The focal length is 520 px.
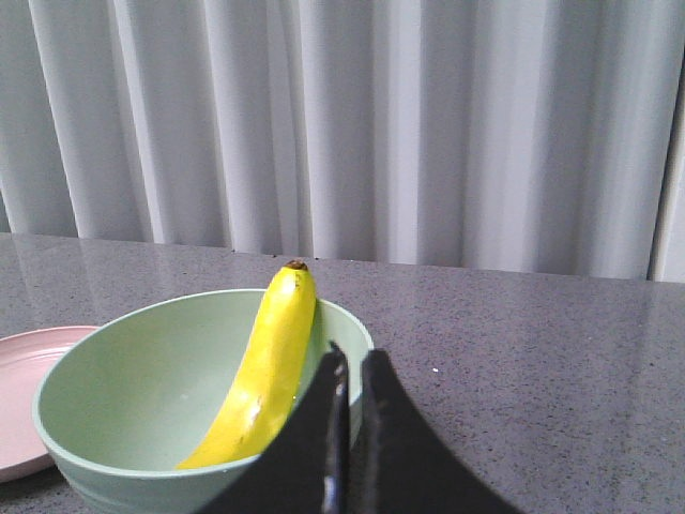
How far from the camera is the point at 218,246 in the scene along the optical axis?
83.9cm

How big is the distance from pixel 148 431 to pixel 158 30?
1.879 feet

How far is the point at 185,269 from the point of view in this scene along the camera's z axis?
0.742 meters

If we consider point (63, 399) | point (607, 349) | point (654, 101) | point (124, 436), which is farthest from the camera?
point (654, 101)

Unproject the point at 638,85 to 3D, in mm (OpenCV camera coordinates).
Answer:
(330, -182, 598)

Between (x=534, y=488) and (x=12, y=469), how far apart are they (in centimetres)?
34.0

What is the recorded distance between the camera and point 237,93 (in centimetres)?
72.1

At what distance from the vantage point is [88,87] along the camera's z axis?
2.613 feet

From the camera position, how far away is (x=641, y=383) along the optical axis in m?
0.447

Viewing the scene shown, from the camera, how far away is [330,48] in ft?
2.201

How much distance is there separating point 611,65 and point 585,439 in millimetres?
433

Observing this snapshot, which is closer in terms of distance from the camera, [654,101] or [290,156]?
[654,101]

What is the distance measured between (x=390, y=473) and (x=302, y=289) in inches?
12.42

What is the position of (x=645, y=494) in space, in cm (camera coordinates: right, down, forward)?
(19.1, 15.8, 33.6)

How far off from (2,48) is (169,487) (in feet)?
2.720

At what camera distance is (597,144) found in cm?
63.9

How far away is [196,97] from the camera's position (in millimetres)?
759

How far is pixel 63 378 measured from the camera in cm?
33.1

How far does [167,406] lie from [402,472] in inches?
14.16

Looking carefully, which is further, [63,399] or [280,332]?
[280,332]

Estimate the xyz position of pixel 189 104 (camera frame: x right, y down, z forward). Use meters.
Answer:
(-0.228, -0.205, 0.764)

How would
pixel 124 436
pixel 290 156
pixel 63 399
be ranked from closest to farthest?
pixel 63 399
pixel 124 436
pixel 290 156

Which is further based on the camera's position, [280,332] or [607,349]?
[607,349]
